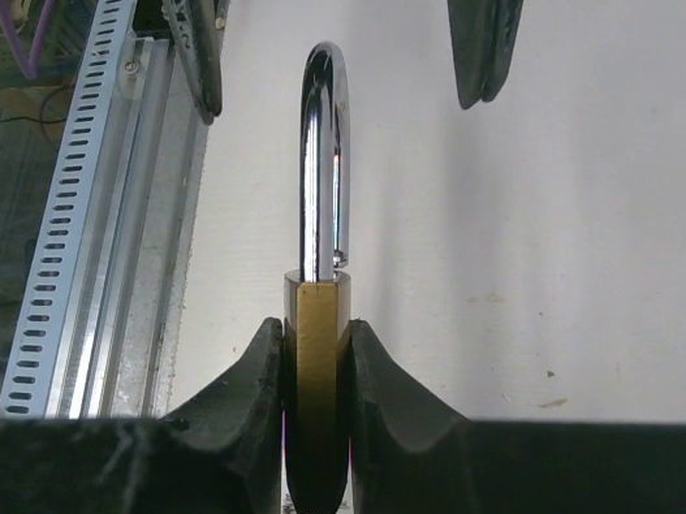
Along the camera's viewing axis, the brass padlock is 11.3 cm out.
